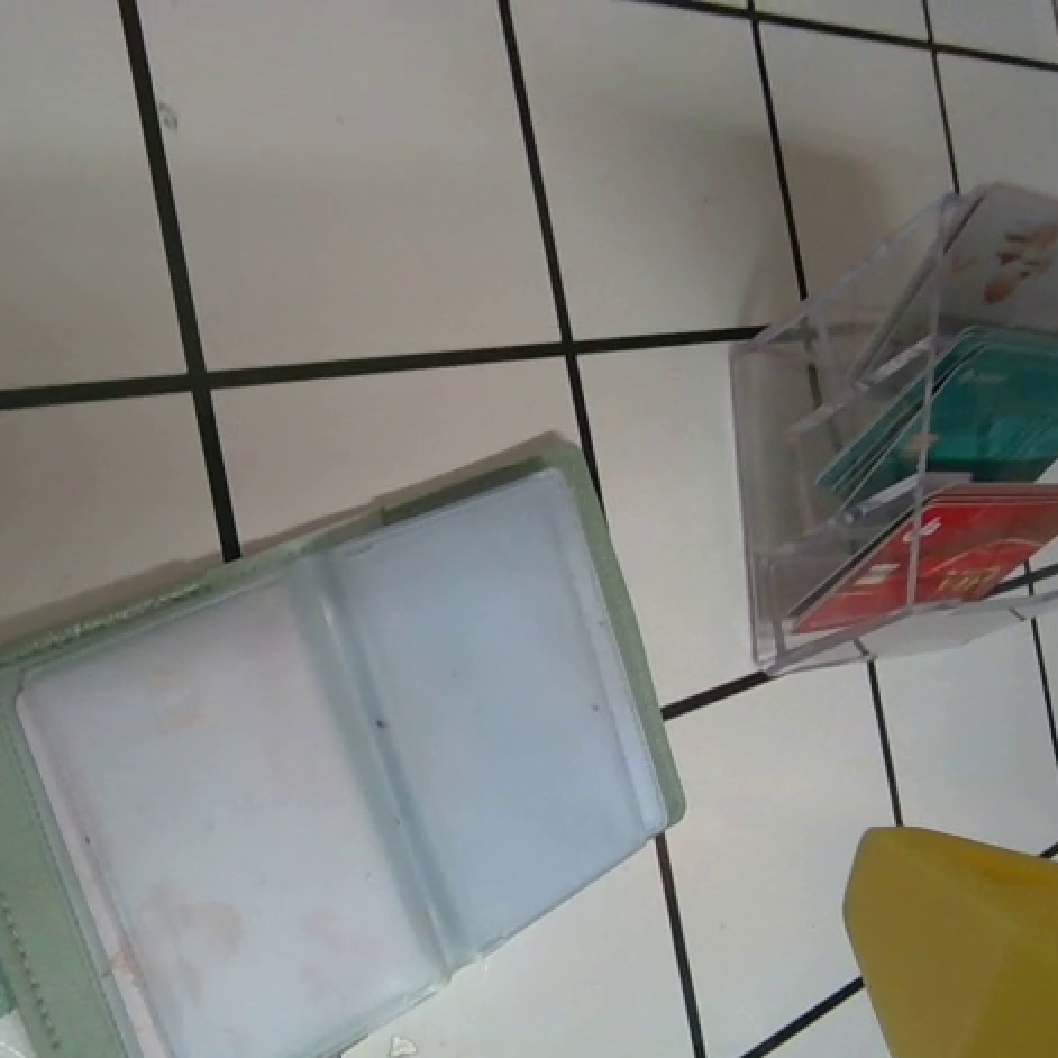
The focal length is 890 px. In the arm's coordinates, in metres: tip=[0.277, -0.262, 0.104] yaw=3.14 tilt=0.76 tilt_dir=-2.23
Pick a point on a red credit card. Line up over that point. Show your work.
Red credit card: pixel (980, 529)
Spot straight below the gripper: (175, 768)
Gap right in the picture ~ 0.203 m
Gap up in the picture ~ 0.054 m
Picture right, in the arm's axes = (cos(yaw), sin(yaw)) = (cos(3.14), sin(3.14)) = (-1.000, 0.002)
Picture up, in the arm's axes = (-sin(yaw), cos(yaw)) = (-0.002, -1.000)
Move = gap right * picture right + gap up * picture up = 0.203 * (-1.000, 0.002) + 0.054 * (-0.002, -1.000) = (-0.203, -0.054) m
New position = tip + move = (0.277, -0.262) + (-0.203, -0.054) = (0.074, -0.316) m
Distance to move = sqrt((-0.203)**2 + (-0.054)**2) = 0.210 m
Lined up before the move (within 0.02 m)? 0.210 >= 0.02, so no
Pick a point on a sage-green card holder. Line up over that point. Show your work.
Sage-green card holder: pixel (261, 796)
Spot straight below the gripper: (175, 768)
Gap right in the picture ~ 0.018 m
Gap up in the picture ~ -0.007 m
Picture right, in the arm's axes = (cos(yaw), sin(yaw)) = (cos(3.14), sin(3.14)) = (-1.000, 0.002)
Picture up, in the arm's axes = (-sin(yaw), cos(yaw)) = (-0.002, -1.000)
Move = gap right * picture right + gap up * picture up = 0.018 * (-1.000, 0.002) + (-0.007) * (-0.002, -1.000) = (-0.018, 0.007) m
New position = tip + move = (0.277, -0.262) + (-0.018, 0.007) = (0.259, -0.255) m
Distance to move = sqrt((-0.018)**2 + 0.007**2) = 0.019 m
Lined up before the move (within 0.02 m)? 0.019 < 0.02, so yes
